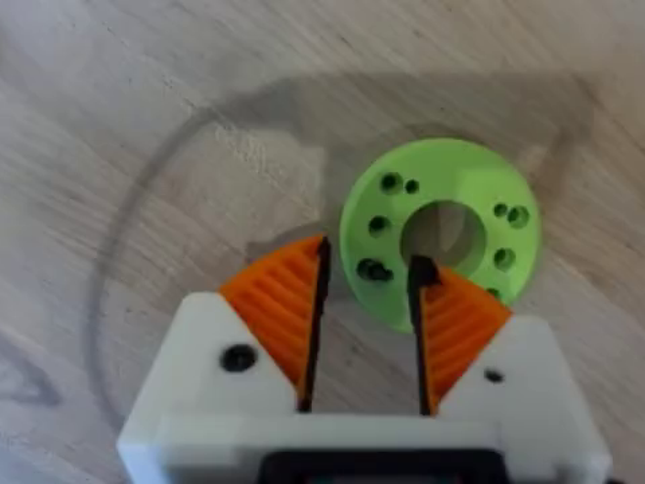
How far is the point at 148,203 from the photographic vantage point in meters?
0.225

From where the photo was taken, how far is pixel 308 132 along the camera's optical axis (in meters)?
0.218

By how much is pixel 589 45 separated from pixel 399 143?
0.095 m

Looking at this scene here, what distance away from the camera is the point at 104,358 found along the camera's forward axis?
0.788 ft

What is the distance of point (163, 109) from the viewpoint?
8.50 inches

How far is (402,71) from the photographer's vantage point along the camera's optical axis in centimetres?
21.2

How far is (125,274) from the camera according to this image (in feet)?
0.759

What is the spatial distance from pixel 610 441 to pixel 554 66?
0.195m

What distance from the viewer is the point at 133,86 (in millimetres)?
214

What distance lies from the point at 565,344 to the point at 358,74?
166mm

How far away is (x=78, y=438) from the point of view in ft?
0.818

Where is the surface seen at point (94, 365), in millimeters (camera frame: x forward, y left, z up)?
(241, 107, -58)

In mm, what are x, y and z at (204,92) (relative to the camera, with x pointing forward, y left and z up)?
(214, 50, 64)

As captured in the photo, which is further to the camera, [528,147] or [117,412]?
[117,412]

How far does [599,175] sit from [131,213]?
216 mm

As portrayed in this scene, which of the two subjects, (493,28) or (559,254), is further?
(559,254)

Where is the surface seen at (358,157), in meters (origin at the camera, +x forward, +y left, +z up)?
(0.220, -0.016, 0.038)

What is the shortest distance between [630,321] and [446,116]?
141mm

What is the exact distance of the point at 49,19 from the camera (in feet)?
0.683
